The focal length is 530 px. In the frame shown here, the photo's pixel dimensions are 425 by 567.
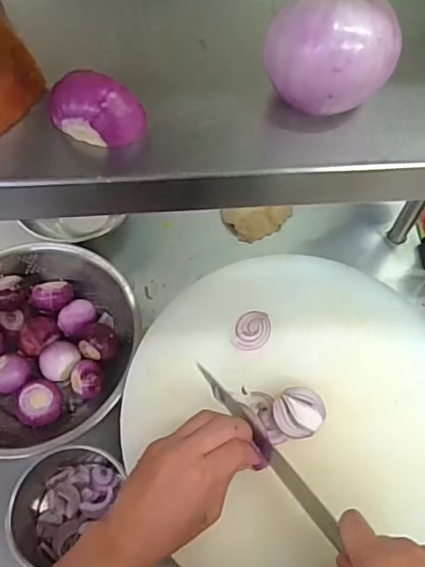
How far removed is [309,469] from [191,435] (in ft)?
0.47

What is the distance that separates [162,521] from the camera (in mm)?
451

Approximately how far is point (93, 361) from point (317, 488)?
11.79 inches

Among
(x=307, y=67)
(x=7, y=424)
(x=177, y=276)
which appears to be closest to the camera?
(x=307, y=67)

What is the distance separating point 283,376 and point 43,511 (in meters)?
0.31

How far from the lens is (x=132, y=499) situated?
0.46 m

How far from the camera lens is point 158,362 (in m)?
0.59

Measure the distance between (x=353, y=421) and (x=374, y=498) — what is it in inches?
2.94

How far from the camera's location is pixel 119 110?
0.24 m

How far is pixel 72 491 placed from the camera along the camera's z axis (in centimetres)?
62.5

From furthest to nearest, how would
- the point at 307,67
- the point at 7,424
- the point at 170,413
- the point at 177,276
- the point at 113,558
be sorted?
the point at 177,276, the point at 7,424, the point at 170,413, the point at 113,558, the point at 307,67

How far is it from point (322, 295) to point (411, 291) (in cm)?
21.5

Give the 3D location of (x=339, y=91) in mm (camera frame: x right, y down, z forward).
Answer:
(55, -83, 225)

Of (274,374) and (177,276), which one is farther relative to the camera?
(177,276)

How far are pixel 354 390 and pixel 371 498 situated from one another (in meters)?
0.10

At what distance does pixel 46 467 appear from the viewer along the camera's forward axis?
0.63 metres

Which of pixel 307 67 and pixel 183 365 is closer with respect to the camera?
pixel 307 67

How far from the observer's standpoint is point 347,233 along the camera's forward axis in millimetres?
786

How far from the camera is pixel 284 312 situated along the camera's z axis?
0.61 meters

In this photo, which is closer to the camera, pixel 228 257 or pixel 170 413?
pixel 170 413

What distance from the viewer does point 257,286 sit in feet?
2.04

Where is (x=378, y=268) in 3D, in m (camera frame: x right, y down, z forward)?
(0.244, -0.021, 0.774)

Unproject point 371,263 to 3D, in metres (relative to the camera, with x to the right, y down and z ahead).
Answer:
(0.233, -0.029, 0.773)
